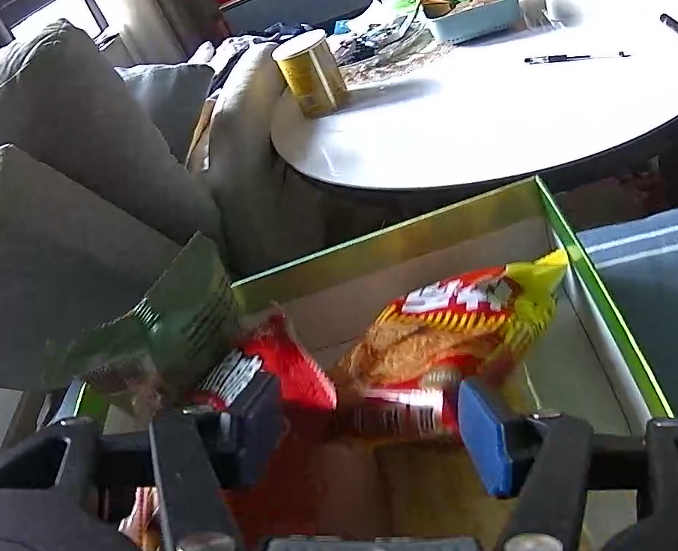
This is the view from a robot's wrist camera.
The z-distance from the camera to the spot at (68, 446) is 7.8 centimetres.
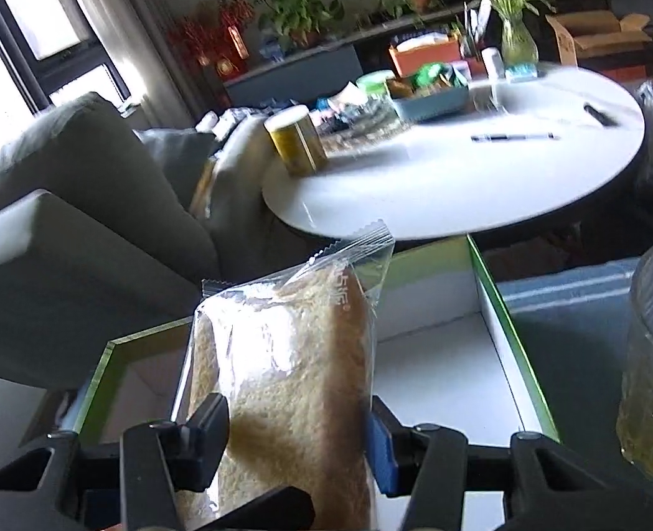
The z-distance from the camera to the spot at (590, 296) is 28.8 centimetres.
